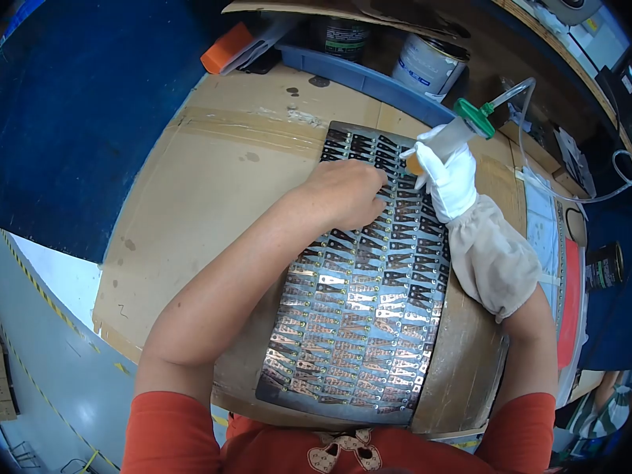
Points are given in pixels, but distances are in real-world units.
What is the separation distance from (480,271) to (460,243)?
0.044 meters

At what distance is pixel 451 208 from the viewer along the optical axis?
0.241 metres

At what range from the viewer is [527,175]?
30.4cm

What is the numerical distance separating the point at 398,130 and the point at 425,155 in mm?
179

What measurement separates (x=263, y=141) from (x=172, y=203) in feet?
0.549

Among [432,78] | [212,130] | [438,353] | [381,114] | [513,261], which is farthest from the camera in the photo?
[381,114]

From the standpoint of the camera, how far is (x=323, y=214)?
0.191m

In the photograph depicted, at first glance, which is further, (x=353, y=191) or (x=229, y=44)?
(x=229, y=44)

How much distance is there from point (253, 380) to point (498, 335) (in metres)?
0.340

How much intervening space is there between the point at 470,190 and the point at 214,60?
49.7 cm

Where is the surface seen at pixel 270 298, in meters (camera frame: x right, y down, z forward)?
(-0.056, 0.077, 0.292)

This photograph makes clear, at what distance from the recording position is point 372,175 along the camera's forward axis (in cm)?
22.7

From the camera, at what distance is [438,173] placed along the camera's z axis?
22.6cm

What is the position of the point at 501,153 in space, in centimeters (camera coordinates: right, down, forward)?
(42.5, -18.6, 40.8)

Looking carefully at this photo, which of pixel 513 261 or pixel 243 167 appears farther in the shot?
pixel 243 167

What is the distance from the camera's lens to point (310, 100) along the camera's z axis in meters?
0.381

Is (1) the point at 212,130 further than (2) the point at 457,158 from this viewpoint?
Yes

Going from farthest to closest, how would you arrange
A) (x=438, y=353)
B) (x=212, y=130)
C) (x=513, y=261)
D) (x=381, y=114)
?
1. (x=381, y=114)
2. (x=212, y=130)
3. (x=438, y=353)
4. (x=513, y=261)

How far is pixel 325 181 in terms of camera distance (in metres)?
0.210

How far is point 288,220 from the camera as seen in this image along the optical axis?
185mm

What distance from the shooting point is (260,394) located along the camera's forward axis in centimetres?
23.9

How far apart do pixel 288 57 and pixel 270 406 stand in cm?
58.5

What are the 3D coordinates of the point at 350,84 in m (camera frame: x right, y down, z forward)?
(0.066, -0.284, 0.385)
